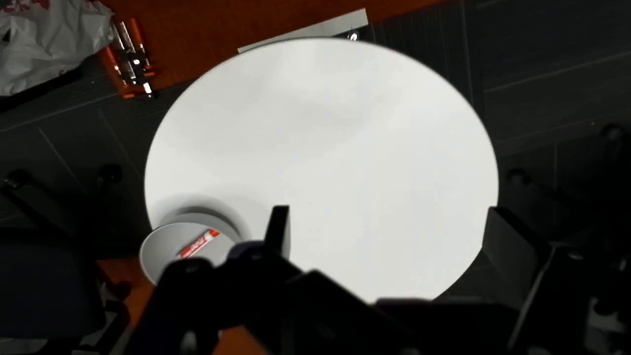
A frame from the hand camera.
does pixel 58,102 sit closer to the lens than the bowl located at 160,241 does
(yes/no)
no
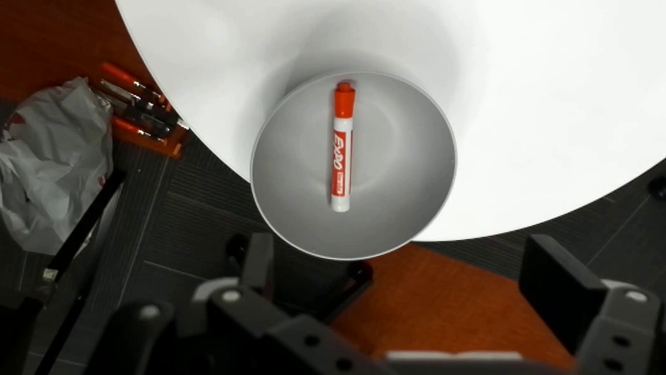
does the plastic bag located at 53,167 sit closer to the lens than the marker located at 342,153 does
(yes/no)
no
